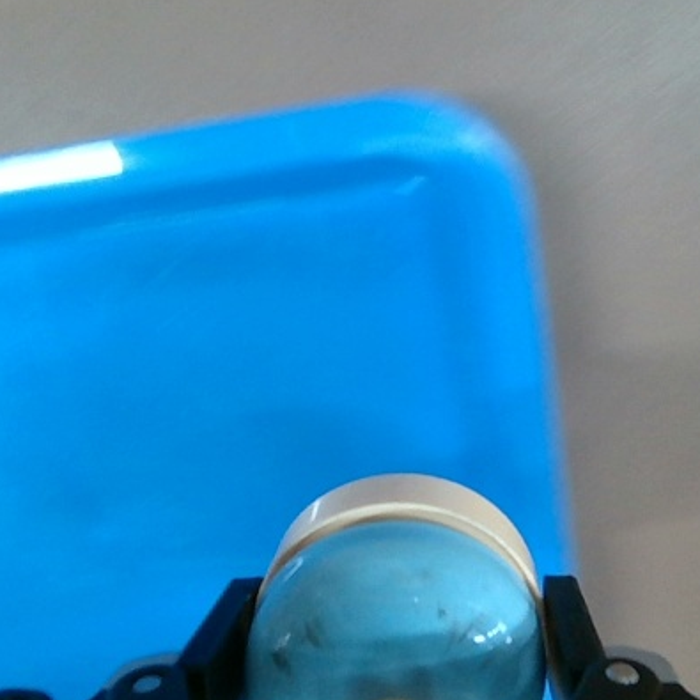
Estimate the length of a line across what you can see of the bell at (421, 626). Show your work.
Actual size ≈ 5.5 cm
Edges: (252, 626), (543, 626)
Apparent size = 543 - 252 = 291 px
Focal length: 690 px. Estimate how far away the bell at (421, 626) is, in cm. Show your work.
Depth = focal length · actual size / apparent size = 690 · 5.5 / 291 = 13.0 cm
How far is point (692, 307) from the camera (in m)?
0.223
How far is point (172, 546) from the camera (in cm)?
25.4
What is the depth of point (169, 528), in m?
0.252
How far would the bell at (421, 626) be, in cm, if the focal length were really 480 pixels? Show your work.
Depth = focal length · actual size / apparent size = 480 · 5.5 / 291 = 9.1 cm
